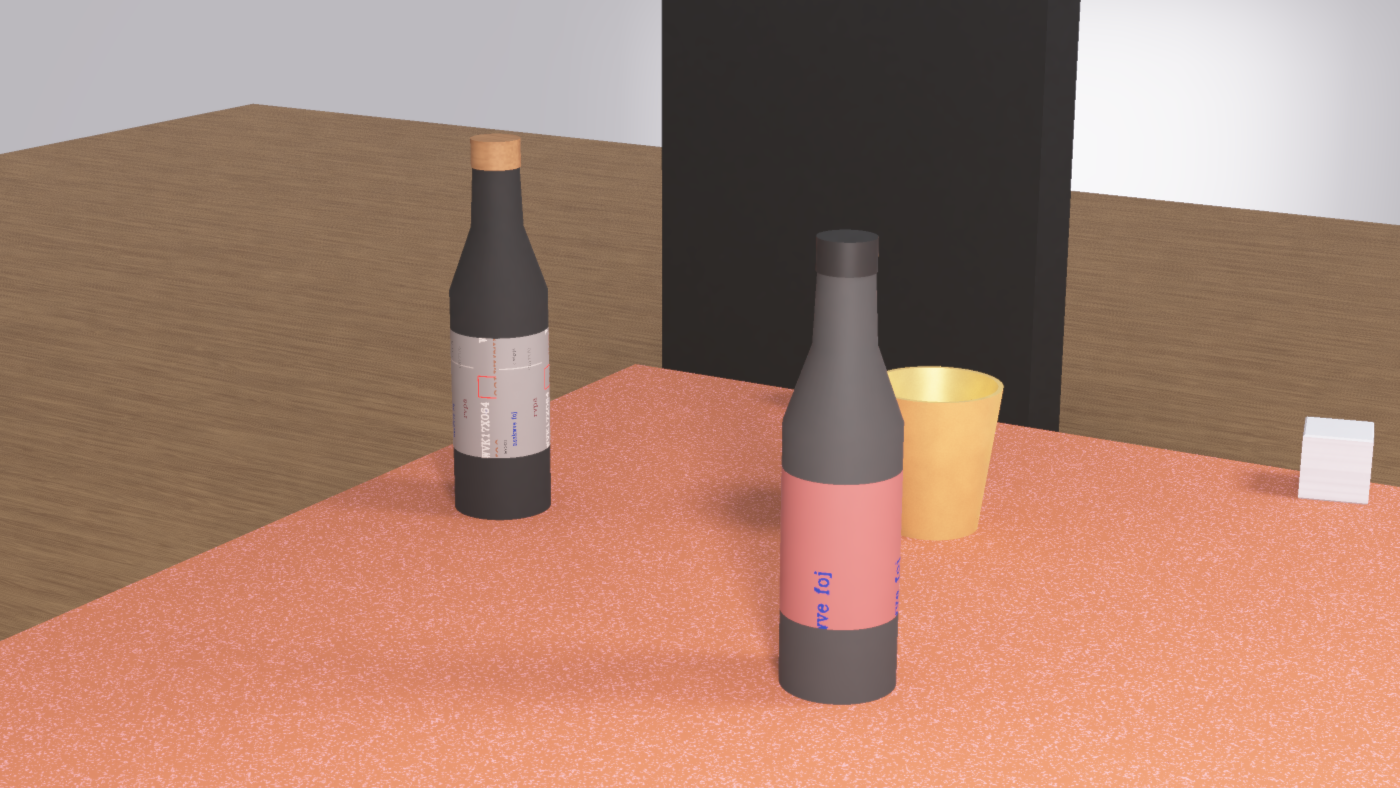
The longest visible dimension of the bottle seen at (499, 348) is 0.2 meters.
